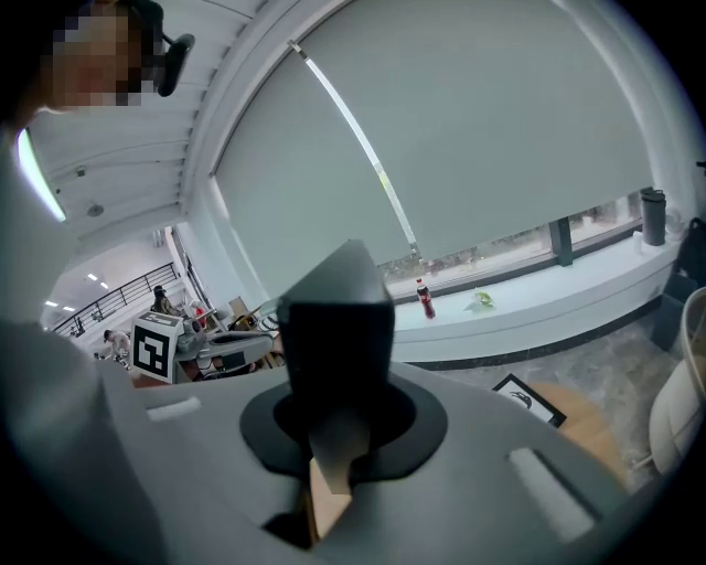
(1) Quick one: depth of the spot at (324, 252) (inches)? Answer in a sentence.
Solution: Judging by eye, the spot at (324, 252) is 47 inches from the camera.
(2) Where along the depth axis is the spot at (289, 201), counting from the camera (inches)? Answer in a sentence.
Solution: The camera is separated from the spot at (289, 201) by 45 inches.
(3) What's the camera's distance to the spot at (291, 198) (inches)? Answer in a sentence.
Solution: The z-distance from the camera to the spot at (291, 198) is 45 inches.
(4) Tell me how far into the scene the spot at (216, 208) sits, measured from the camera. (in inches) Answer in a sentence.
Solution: The z-distance from the camera to the spot at (216, 208) is 61 inches.
